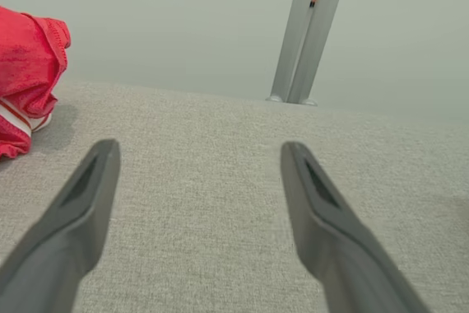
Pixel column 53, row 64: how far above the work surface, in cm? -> 6.7 cm
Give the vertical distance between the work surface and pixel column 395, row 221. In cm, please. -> 0.0 cm
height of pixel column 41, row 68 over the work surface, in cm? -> 6.5 cm
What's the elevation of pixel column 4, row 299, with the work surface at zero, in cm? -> 14.0 cm
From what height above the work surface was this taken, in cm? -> 20.0 cm
